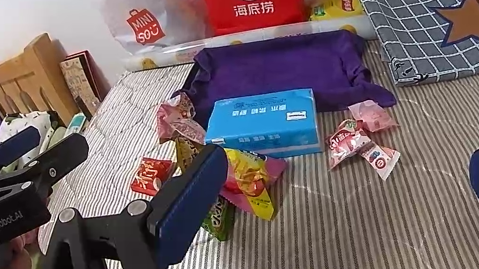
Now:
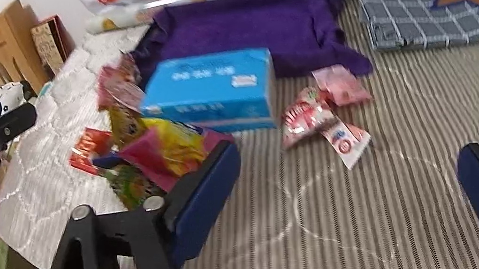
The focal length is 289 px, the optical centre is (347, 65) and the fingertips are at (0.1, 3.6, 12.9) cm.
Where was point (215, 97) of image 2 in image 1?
[272, 129]
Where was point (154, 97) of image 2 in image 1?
[216, 131]
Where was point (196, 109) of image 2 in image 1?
[256, 139]
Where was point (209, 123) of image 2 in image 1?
[266, 150]
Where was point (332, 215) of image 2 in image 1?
[373, 217]
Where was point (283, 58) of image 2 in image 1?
[320, 95]
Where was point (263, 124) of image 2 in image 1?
[311, 149]
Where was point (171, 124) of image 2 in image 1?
[239, 153]
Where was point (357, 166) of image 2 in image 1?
[390, 177]
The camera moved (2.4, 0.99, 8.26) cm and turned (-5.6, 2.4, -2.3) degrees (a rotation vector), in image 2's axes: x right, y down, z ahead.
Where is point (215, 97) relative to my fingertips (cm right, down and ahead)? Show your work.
Same point in image 1: (272, 129)
Lens distortion: too large to triangulate
Depth by eye: about 27.6 cm
Right of the camera: about -13.7 cm
Down from the camera: about 3.4 cm
From the fingertips = (right, down, depth) - fingertips = (-13.7, 3.4, 27.6) - (0.1, 3.6, 12.9) = (-13.8, -0.2, 14.7) cm
If I closed now, would that point be between the fingertips? no
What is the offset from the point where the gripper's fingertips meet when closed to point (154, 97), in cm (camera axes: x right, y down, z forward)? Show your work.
Same point in image 1: (216, 131)
Lens distortion: too large to triangulate
Depth by eye: about 27.2 cm
Right of the camera: about -21.8 cm
Down from the camera: about 3.7 cm
From the fingertips = (right, down, depth) - fingertips = (-21.8, 3.7, 27.2) - (0.1, 3.6, 12.9) = (-21.9, 0.1, 14.3) cm
If I closed now, would that point be between the fingertips? no
